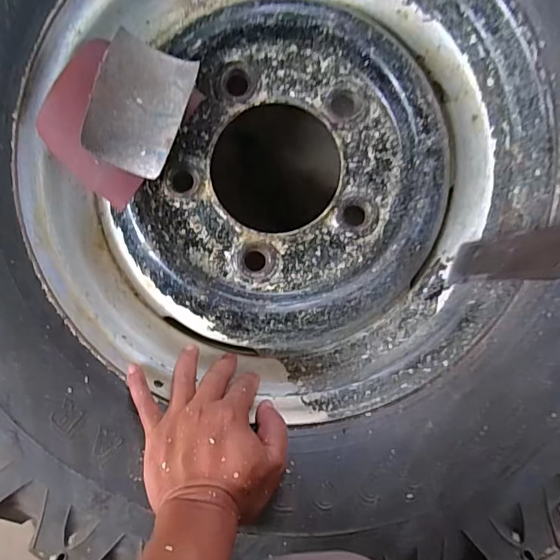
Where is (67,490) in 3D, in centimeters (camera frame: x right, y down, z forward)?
(-17.1, 17.1, 32.8)

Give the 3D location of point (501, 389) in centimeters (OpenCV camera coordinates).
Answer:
(17.0, 9.1, 39.3)

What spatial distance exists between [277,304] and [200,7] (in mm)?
290

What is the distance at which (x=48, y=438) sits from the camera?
1.068 feet

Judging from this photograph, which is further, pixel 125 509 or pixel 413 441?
pixel 413 441

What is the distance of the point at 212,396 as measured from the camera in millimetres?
353

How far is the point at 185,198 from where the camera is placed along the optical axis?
413 millimetres

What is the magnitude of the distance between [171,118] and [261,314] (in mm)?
180

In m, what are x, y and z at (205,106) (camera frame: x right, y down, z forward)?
(-0.072, -0.151, 0.425)

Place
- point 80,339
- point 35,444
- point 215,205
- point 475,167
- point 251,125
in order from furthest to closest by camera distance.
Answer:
point 251,125 → point 475,167 → point 215,205 → point 80,339 → point 35,444

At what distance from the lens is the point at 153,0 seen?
1.434 ft

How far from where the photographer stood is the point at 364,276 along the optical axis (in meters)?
0.416

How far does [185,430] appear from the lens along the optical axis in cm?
32.8

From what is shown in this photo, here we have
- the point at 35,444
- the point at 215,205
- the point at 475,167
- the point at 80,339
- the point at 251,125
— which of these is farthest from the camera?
the point at 251,125

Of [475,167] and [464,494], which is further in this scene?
[475,167]

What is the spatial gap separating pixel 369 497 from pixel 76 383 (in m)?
0.253

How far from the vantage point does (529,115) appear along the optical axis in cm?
44.3

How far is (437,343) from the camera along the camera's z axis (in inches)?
16.42

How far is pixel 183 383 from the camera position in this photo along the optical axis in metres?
0.364

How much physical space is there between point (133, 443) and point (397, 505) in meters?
0.215

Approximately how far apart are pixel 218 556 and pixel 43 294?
0.248 m

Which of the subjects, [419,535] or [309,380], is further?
[309,380]

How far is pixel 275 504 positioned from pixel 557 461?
0.220 m
